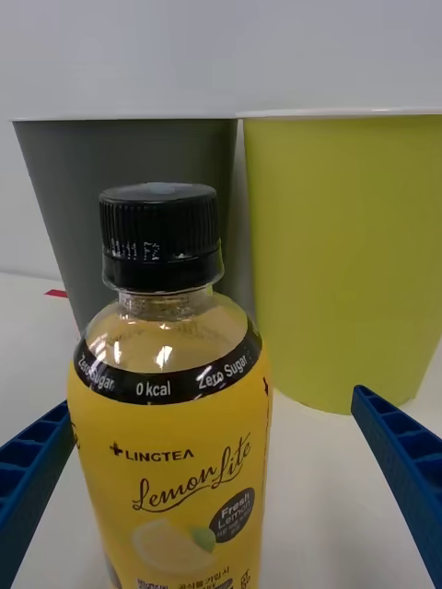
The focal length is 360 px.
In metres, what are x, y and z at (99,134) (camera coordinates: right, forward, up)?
(-0.082, 0.252, 0.114)

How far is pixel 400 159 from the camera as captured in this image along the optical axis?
19.9cm

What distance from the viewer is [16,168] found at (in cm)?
50.6

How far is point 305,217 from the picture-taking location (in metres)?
0.24

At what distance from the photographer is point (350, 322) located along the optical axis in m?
0.26

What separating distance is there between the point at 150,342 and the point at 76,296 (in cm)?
28.4

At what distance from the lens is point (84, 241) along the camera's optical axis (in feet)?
1.00

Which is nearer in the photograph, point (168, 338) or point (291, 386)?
point (168, 338)

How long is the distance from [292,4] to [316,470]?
1.334 ft

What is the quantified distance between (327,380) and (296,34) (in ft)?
1.07

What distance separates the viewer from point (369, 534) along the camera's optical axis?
0.21m

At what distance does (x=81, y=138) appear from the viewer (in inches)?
10.05

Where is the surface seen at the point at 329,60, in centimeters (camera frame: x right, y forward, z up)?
(10.8, 34.6, 22.9)

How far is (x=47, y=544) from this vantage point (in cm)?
21.0

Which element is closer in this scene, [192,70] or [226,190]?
[226,190]

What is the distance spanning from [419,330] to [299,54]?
0.28 m

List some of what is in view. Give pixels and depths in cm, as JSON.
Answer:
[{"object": "gray bin", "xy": [77, 193], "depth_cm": 28.1}, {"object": "bottle", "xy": [170, 441], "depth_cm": 8.6}]

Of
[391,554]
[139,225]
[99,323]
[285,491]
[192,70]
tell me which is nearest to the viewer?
[139,225]
